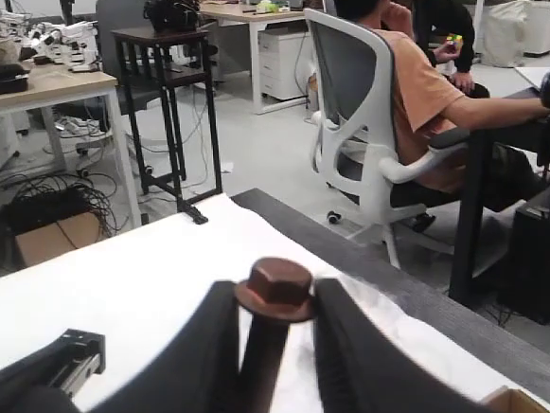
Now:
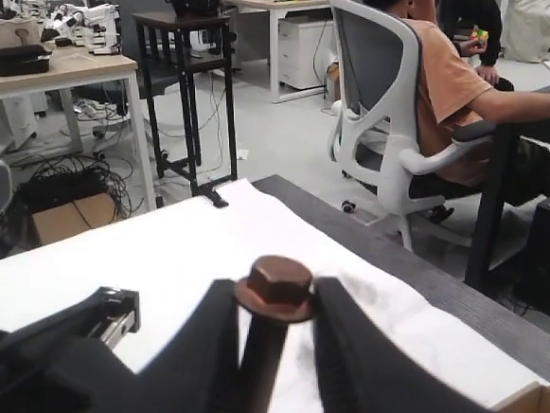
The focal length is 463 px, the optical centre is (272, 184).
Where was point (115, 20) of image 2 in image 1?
[95, 37]
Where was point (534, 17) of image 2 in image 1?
[508, 23]
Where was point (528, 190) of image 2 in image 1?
[507, 195]
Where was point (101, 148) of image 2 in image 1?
[85, 165]
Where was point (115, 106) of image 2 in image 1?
[97, 122]
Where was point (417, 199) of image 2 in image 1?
[399, 208]
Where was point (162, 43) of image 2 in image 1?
[141, 58]
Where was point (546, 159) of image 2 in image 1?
[523, 164]
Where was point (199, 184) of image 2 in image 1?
[184, 199]
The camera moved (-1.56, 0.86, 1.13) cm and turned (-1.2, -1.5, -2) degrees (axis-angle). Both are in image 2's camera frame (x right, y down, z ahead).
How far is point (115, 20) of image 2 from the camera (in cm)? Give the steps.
In image 1: (95, 37)
Lens distortion: small
Without the rotation = (95, 37) rotated by (1.2, 1.5, 2) degrees = (113, 22)
Disparity in x = 113 - 115 = -2 px, too small to triangulate
Depth: about 219.9 cm
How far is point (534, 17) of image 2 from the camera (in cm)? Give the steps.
In image 1: (508, 23)
Lens distortion: small
Without the rotation = (508, 23) rotated by (1.2, 1.5, 2) degrees = (531, 18)
Disparity in x = 531 - 534 = -3 px, too small to triangulate
Depth: about 423.4 cm
